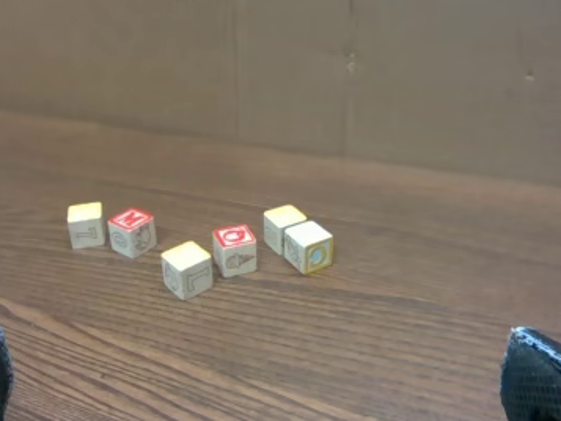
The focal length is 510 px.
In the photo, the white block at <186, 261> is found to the left of the gripper.
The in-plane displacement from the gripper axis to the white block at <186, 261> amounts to 5.4 centimetres to the left and 16.1 centimetres down.
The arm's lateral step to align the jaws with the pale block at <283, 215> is 2.5 centimetres to the right.
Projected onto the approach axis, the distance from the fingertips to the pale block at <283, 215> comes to 32.8 centimetres.
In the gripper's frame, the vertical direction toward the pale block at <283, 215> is down.
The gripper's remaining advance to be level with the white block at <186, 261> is 26.0 centimetres.
